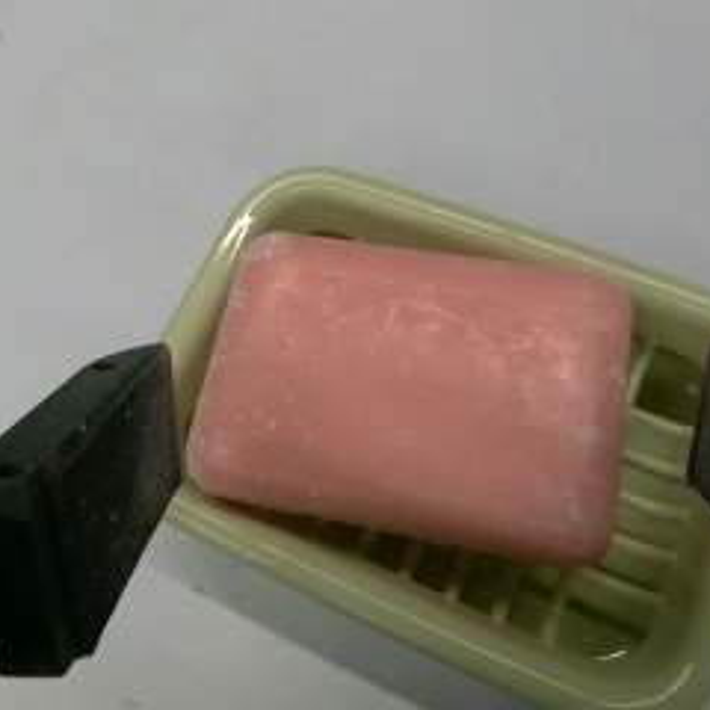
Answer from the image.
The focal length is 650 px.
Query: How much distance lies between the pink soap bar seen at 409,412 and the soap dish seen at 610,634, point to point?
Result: Straight line: 55mm.
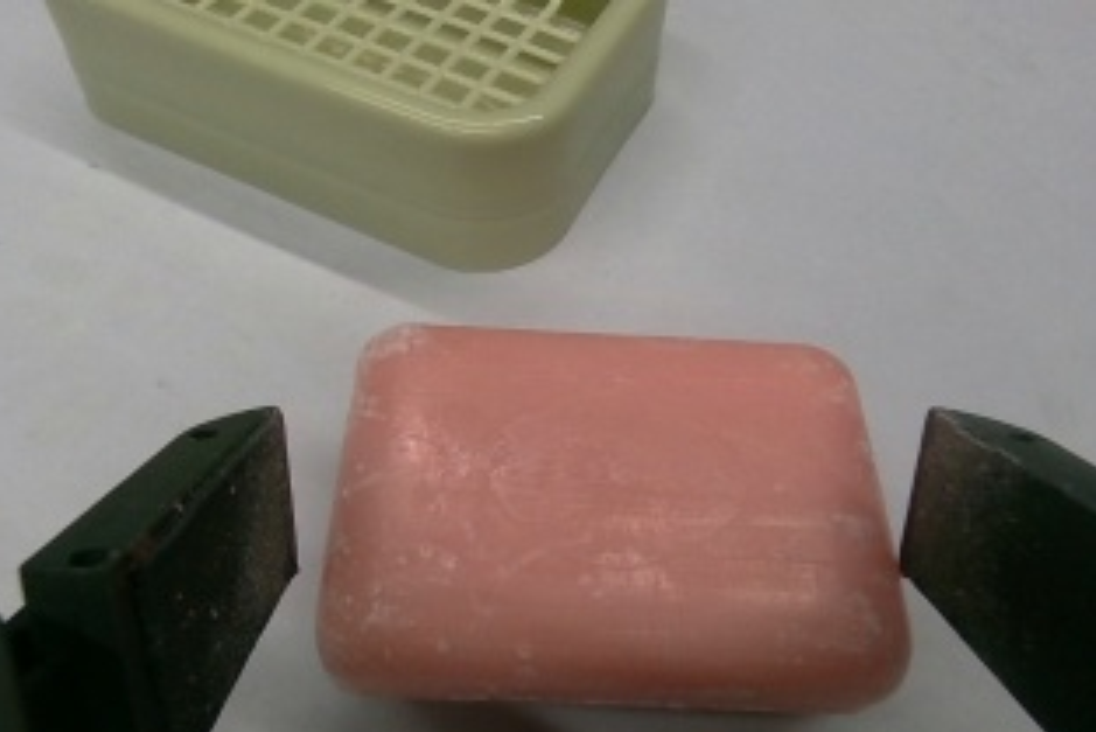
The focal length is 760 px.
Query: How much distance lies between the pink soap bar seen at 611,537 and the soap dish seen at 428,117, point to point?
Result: Straight line: 86mm.
